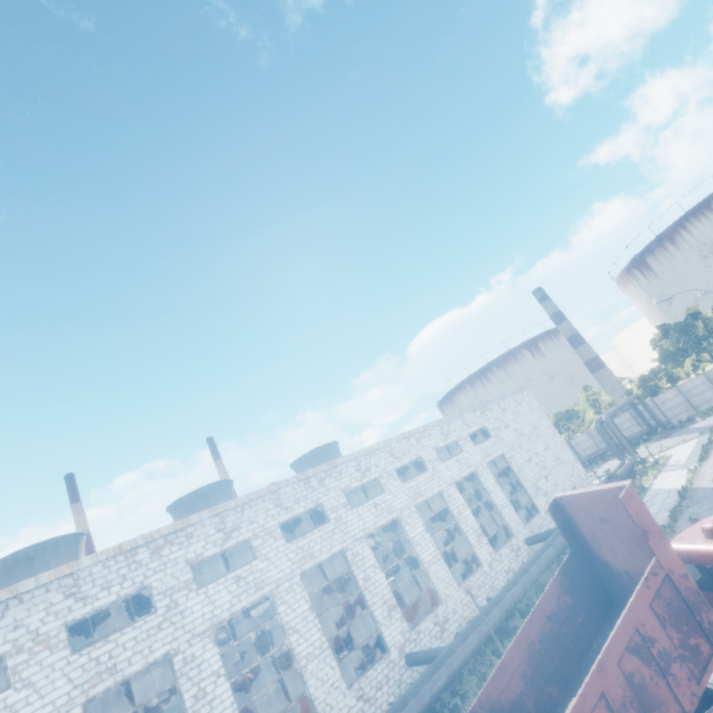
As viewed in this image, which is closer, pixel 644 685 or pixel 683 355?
pixel 644 685

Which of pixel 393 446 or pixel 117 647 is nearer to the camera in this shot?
pixel 117 647

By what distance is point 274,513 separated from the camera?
21409 millimetres

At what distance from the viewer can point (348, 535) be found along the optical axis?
23.0 m

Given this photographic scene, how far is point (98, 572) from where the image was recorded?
53.3ft

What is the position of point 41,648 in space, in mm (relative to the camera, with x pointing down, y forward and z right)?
(9877, 14299, -10600)

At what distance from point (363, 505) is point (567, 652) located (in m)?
15.8

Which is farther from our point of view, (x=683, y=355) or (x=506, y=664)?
(x=683, y=355)

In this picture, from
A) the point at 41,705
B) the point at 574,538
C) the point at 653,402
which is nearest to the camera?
the point at 574,538

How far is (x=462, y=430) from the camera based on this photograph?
111ft

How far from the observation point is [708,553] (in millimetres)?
9043

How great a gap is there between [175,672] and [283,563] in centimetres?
577

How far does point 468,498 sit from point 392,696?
836 inches

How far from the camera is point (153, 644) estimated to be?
16.0m

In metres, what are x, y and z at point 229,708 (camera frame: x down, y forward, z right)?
(13.36, 16.12, -4.83)

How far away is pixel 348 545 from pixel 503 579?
11640mm

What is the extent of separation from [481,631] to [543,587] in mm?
6124

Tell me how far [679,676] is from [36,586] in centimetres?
1848

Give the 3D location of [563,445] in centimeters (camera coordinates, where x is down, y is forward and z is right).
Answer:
(869, 4105, 1993)

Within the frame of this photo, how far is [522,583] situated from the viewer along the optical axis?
21.9 meters

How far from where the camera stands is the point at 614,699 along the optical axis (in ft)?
22.0

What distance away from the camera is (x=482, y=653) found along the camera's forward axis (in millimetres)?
19424

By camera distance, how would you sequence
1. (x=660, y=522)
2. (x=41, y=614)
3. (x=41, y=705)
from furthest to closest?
(x=660, y=522)
(x=41, y=614)
(x=41, y=705)
